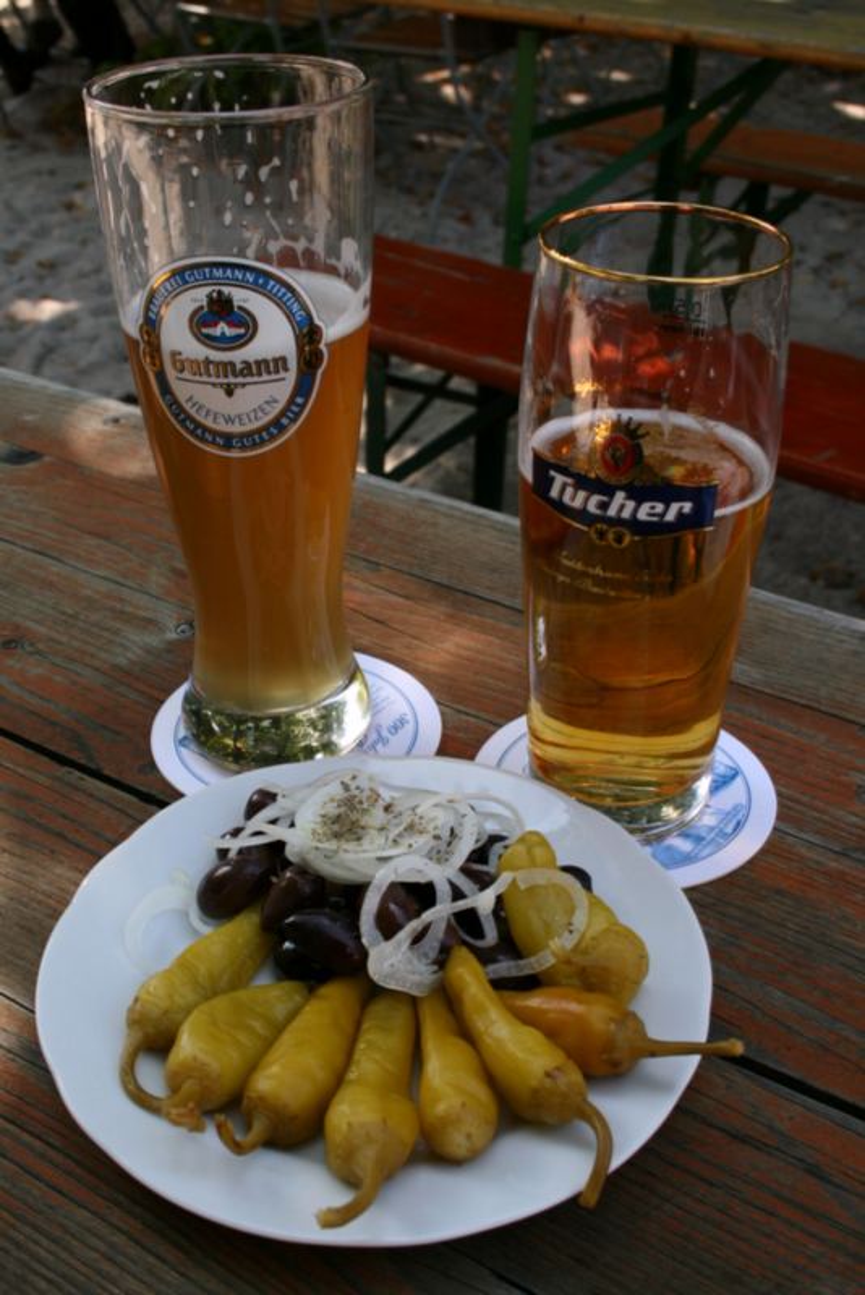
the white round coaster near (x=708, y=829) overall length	10.5 cm
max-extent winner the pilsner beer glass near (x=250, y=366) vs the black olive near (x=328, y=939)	The pilsner beer glass
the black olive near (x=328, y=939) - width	1.6 cm
